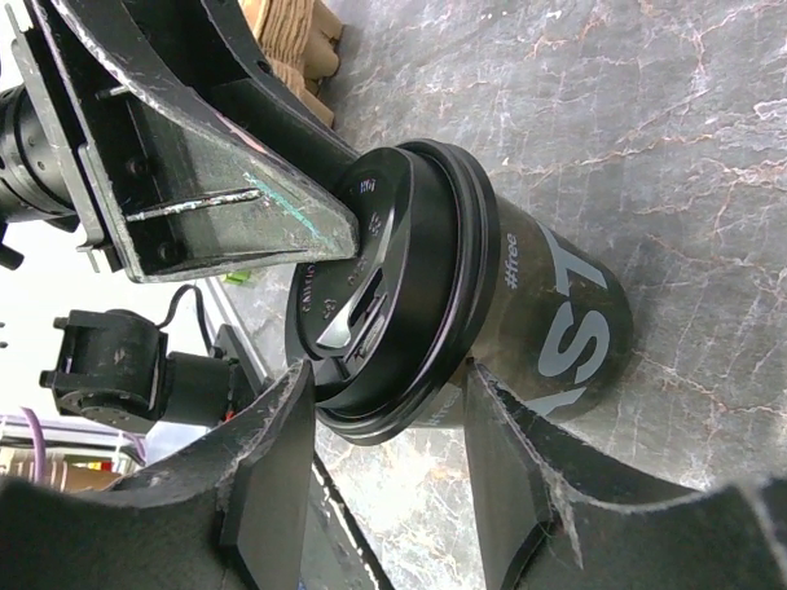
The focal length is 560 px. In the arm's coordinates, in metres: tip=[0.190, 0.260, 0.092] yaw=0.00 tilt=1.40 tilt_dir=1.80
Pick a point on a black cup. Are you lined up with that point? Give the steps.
Black cup: at (464, 285)
Where the gripper would land, going straight down: (392, 375)
Error right in the picture ≈ 0.030 m
Error up in the picture ≈ 0.015 m
Picture right, in the arm's axes = (cos(yaw), sin(yaw)) = (cos(0.00), sin(0.00)) = (1.000, 0.000)
Picture up, in the arm's axes = (-sin(yaw), cos(yaw)) = (0.000, 1.000)
Move = error right * picture right + error up * picture up = 0.030 * (1.000, 0.000) + 0.015 * (0.000, 1.000) = (0.030, 0.015) m
Target = tip + move = (0.190, 0.260) + (0.030, 0.015) = (0.220, 0.275) m
Distance to move = sqrt(0.030^2 + 0.015^2) = 0.034 m
Lined up (within 0.02 m)? 0.034 >= 0.02, so no
